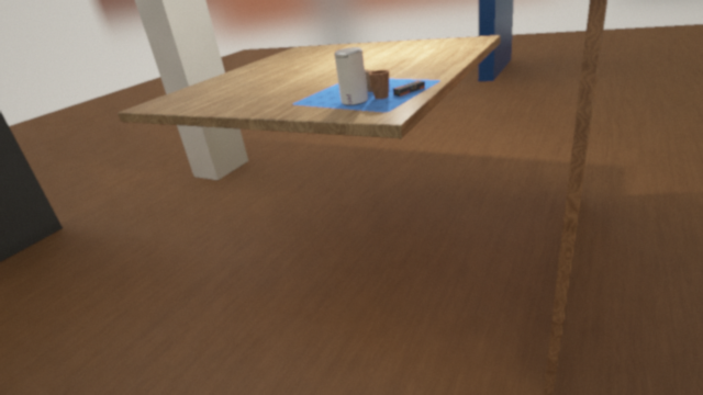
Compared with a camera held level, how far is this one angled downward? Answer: around 28°
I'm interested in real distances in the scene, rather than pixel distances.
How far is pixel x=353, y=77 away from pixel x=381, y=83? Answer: around 7 centimeters
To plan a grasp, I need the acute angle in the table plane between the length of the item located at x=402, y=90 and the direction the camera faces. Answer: around 59°
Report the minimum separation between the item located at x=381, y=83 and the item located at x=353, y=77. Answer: around 1 centimeter
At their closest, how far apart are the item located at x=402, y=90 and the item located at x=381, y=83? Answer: around 1 centimeter
